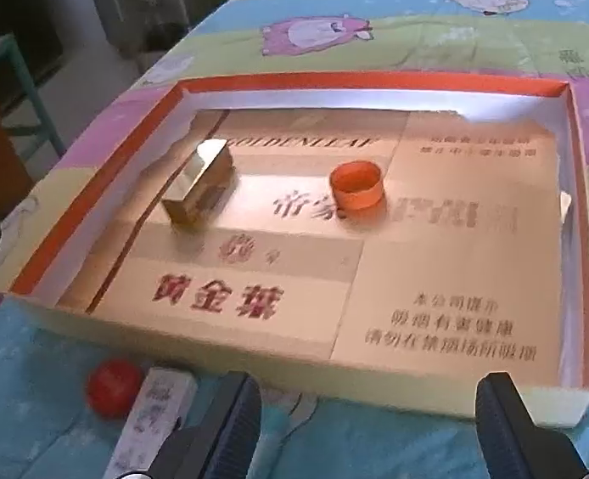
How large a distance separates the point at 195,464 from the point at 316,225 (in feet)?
0.706

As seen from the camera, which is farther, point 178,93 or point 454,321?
point 178,93

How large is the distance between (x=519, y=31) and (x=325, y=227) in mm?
312

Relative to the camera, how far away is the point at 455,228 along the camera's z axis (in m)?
0.268

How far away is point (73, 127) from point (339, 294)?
6.769ft

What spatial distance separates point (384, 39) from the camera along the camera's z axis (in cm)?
46.8

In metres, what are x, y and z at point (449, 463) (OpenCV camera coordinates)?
(0.058, 0.087, 0.184)

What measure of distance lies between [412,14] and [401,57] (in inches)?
4.23

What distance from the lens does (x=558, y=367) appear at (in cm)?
20.2

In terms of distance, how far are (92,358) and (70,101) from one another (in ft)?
7.525

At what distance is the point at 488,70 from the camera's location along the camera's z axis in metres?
0.392

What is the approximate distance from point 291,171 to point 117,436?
19.0 cm

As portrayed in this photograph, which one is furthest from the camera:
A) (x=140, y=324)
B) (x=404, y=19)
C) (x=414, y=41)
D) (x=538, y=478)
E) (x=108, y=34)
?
(x=108, y=34)

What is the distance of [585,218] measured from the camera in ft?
0.731

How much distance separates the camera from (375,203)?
0.292m

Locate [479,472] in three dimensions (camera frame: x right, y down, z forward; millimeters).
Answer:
(69, 90, 178)

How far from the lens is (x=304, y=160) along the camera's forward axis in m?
0.340

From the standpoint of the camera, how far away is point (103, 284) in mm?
303

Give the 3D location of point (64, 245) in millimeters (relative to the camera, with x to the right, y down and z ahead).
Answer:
(-147, 3, 312)

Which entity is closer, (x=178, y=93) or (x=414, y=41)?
(x=178, y=93)

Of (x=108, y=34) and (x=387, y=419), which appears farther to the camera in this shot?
(x=108, y=34)

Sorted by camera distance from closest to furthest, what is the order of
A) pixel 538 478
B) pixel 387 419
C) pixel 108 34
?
pixel 538 478 → pixel 387 419 → pixel 108 34

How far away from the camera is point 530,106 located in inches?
12.53
